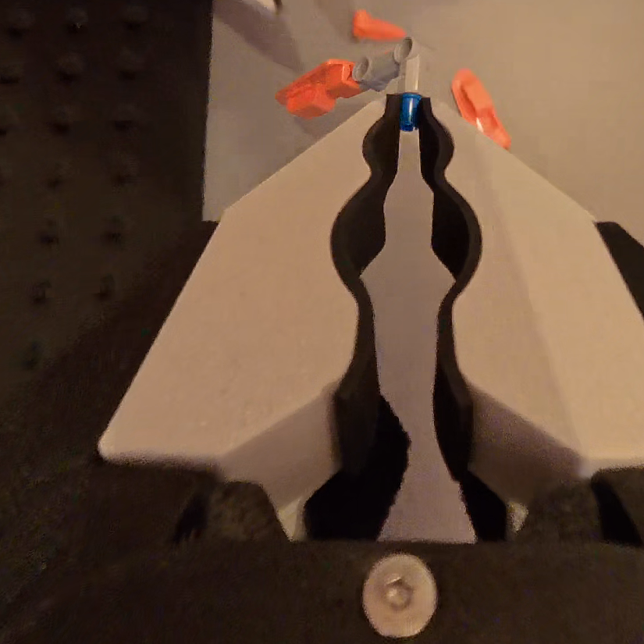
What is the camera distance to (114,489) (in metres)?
0.070

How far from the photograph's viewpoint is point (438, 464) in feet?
0.768

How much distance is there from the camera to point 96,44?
0.244 metres

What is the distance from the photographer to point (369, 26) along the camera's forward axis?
0.240 m

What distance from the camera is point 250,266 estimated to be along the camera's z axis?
0.292 ft

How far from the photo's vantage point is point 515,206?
0.305 ft

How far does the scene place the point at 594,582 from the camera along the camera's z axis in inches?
2.16

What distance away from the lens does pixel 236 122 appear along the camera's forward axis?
254mm

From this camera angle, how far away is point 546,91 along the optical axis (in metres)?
0.232
